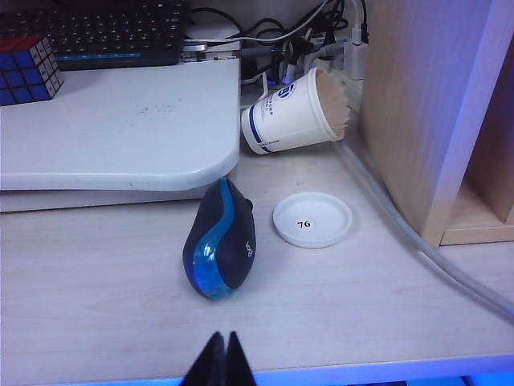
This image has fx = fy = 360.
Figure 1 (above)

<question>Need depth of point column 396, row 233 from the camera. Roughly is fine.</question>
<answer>Approx. 31 centimetres.</answer>
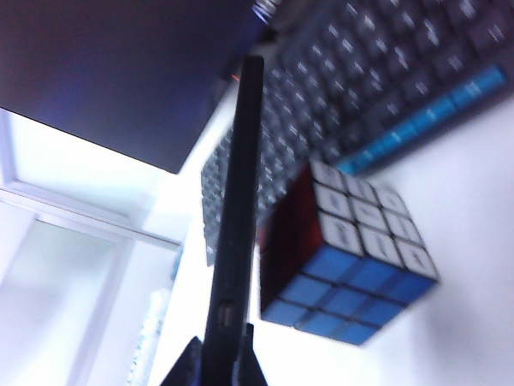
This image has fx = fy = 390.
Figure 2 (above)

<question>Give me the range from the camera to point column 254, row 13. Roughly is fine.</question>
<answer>Approx. 27 centimetres.</answer>
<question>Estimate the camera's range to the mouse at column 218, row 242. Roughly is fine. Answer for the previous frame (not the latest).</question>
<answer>Approx. 24 centimetres.</answer>
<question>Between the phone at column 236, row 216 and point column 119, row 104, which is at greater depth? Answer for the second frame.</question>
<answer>Point column 119, row 104.</answer>
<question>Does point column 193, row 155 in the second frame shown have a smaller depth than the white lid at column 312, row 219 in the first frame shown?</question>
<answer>No.</answer>
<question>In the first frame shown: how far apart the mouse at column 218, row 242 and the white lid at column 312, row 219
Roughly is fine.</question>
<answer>Approx. 11 centimetres.</answer>
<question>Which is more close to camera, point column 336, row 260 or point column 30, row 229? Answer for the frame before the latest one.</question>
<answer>Point column 336, row 260.</answer>
